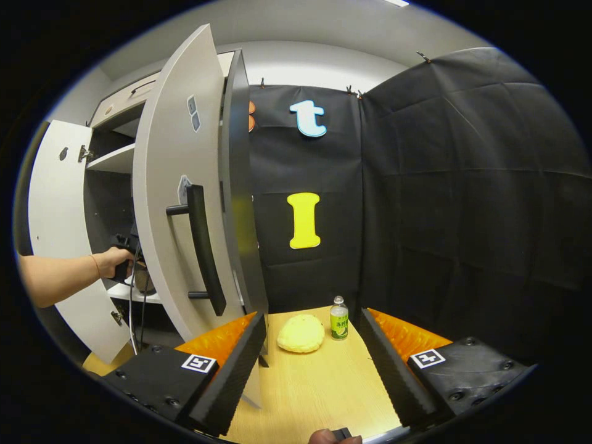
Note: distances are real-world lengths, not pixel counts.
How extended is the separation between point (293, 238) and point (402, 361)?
3.255ft

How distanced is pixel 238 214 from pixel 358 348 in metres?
0.674

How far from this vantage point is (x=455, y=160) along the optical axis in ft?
1.679

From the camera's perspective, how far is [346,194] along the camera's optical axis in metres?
1.076

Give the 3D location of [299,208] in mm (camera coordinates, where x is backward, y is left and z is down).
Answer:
(-1034, -18, -79)

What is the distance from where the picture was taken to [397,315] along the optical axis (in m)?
0.852

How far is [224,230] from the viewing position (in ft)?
1.237

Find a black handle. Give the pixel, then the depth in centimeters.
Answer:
(202, 246), 16.6 centimeters

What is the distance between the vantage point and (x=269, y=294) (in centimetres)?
106.2

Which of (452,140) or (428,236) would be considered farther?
(428,236)

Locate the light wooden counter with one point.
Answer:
(313, 382)

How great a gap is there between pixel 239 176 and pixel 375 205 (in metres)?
0.794

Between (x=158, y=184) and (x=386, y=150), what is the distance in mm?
1002

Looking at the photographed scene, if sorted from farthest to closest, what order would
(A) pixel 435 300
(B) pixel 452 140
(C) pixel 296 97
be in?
(C) pixel 296 97, (A) pixel 435 300, (B) pixel 452 140

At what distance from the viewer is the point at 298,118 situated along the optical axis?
3.128 ft

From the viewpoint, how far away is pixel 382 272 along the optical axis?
0.983 metres

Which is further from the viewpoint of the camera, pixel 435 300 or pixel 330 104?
pixel 330 104

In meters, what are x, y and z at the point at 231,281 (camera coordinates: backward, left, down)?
(-0.374, 0.133, 0.137)

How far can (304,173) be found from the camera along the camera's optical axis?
101.4 cm

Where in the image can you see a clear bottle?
(338, 317)
